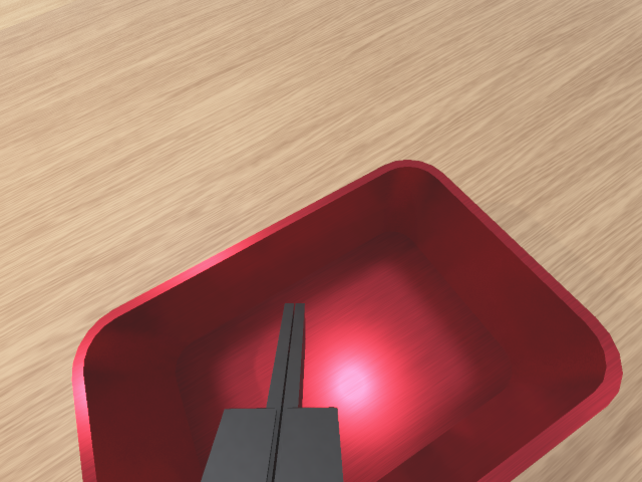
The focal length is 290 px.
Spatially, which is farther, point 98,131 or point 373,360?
point 98,131

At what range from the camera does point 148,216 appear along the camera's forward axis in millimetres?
264

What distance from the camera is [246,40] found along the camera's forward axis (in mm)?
382

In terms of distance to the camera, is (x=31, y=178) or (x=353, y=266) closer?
(x=353, y=266)

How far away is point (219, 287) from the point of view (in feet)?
0.54

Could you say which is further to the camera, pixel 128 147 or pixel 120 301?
pixel 128 147

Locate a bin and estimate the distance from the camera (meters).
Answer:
(383, 345), 0.189 meters

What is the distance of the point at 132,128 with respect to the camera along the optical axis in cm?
32.4

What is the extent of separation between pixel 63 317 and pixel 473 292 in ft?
0.99

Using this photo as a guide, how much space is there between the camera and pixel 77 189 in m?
0.29

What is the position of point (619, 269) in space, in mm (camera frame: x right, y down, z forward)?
(205, 20, 197)

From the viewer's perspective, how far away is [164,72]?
36.8cm

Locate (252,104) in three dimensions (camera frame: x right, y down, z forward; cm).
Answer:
(-7.6, -15.1, 32.0)

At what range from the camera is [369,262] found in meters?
0.22

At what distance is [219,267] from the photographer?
14.9cm

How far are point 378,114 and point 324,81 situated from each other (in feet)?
0.27

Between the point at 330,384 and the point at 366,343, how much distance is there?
3.4 cm

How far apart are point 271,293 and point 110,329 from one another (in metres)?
0.10
